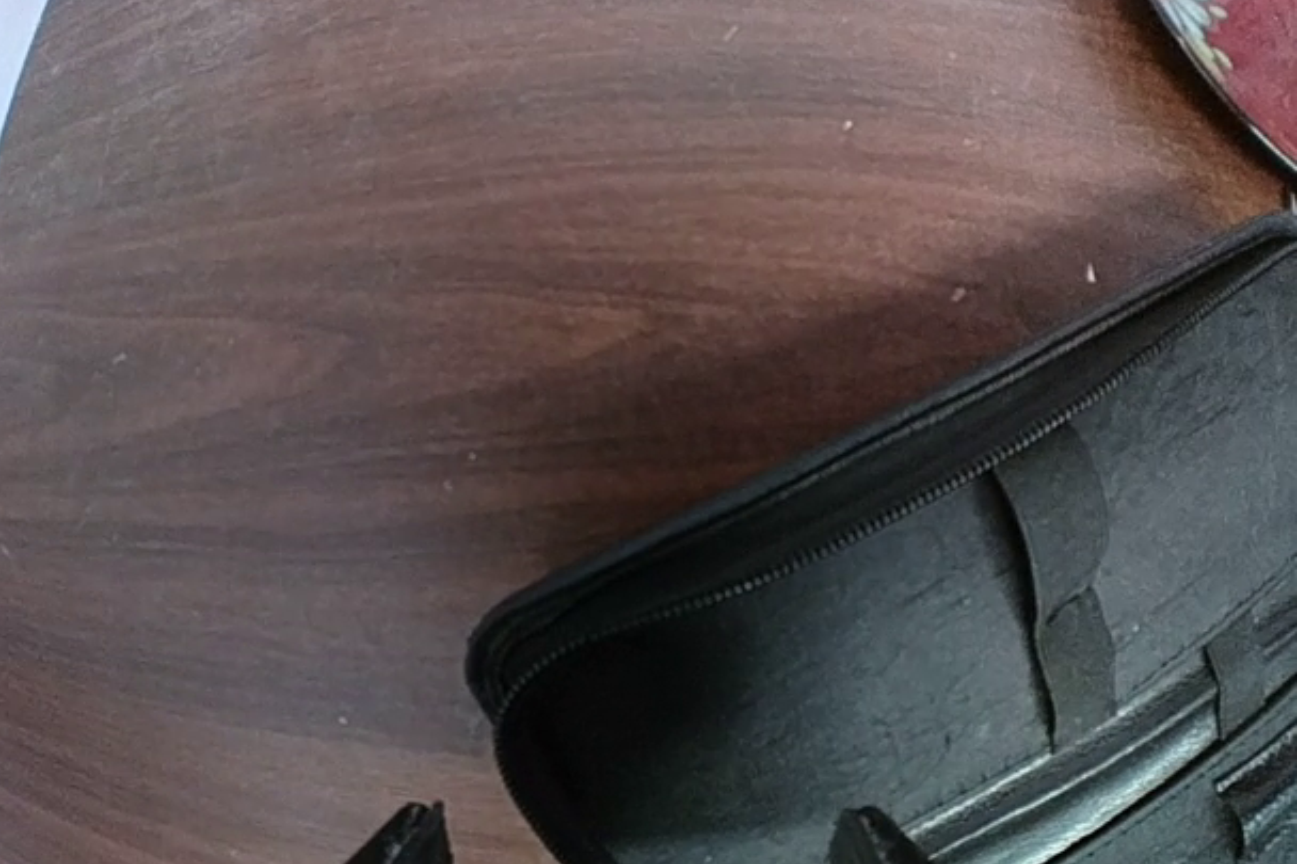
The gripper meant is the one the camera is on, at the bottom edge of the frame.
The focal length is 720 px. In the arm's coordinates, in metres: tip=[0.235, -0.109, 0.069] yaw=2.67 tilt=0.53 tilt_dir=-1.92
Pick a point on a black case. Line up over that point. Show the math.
Black case: pixel (995, 624)
Going straight down, the gripper lands at: (652, 777)
Error right in the image ~ 0.068 m
Error up in the image ~ 0.027 m
Image right, in the arm's axes = (cos(yaw), sin(yaw)) = (cos(2.67), sin(2.67)) = (-0.891, 0.454)
Image up, in the arm's axes = (-sin(yaw), cos(yaw)) = (-0.454, -0.891)
Move = error right * image right + error up * image up = 0.068 * (-0.891, 0.454) + 0.027 * (-0.454, -0.891) = (-0.073, 0.007) m
New position = tip + move = (0.235, -0.109) + (-0.073, 0.007) = (0.162, -0.102) m
Length of the move = sqrt((-0.073)**2 + 0.007**2) = 0.073 m
Already lined up (within 0.02 m)? 0.073 >= 0.02, so no
